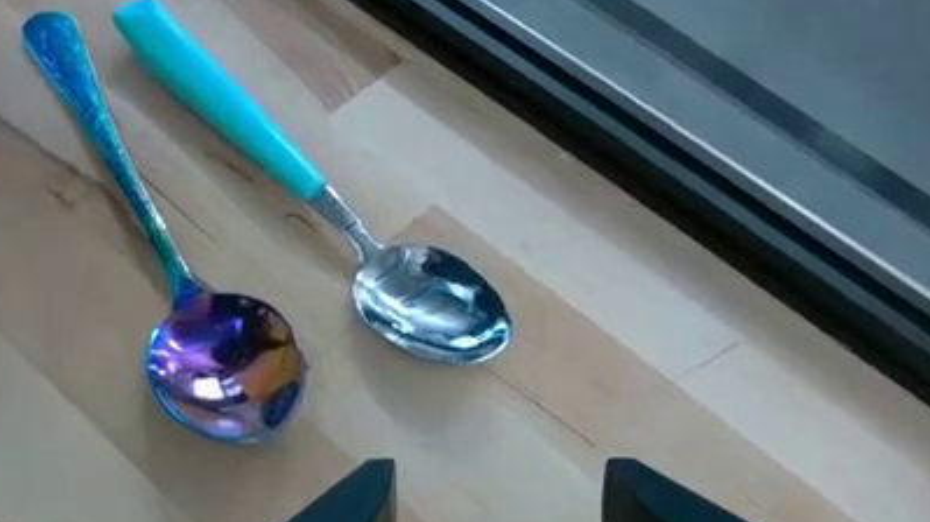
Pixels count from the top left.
Is the gripper positioned right of where the teal handle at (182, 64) is? Yes or no?
yes
Relative to the purple spoon at (224, 362), which way is the silver spoon at (427, 301) in the photo: right or left?
right
Vertically in the frame, which direction is the silver spoon at (427, 301) from the teal handle: down or up?
down
